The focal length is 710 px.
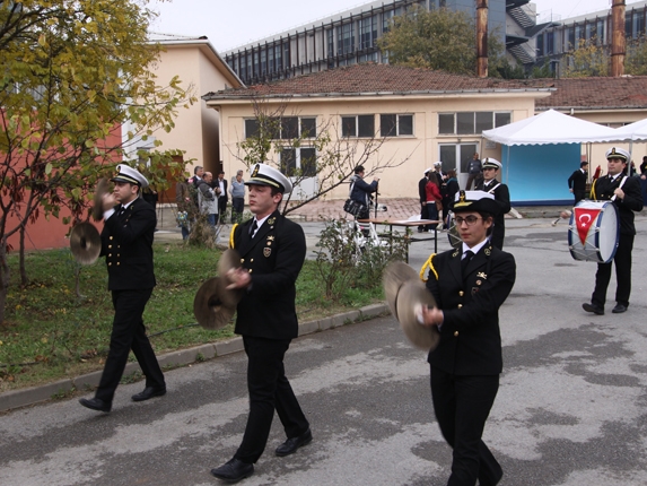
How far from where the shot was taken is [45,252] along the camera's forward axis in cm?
1449

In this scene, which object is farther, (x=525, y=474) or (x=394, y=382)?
(x=394, y=382)

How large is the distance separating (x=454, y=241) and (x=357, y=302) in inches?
114

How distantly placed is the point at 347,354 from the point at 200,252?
7.48 meters

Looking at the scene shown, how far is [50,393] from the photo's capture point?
6.27 metres

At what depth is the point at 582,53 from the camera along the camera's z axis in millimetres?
55688

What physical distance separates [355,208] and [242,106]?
14.9m

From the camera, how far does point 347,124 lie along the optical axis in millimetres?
29840

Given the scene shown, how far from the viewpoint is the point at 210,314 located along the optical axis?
4384mm

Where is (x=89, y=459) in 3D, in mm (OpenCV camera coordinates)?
(-1628, 1506, 4897)

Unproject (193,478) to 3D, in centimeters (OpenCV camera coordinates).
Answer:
(-84, 152, 455)

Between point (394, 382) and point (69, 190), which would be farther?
point (69, 190)

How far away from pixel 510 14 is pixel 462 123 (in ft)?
176

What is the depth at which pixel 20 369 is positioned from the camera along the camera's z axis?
661cm

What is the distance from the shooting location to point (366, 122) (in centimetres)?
3002

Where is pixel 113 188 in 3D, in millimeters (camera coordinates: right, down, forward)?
(-1764, -460, 5914)

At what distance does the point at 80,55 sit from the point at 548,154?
22800 mm

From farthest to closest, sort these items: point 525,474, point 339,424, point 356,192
point 356,192 > point 339,424 > point 525,474

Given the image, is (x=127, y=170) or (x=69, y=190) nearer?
(x=127, y=170)

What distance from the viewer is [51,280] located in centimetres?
1115

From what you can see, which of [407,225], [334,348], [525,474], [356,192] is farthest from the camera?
[356,192]

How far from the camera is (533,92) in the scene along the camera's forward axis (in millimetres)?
29760

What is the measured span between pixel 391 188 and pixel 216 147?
30.8ft
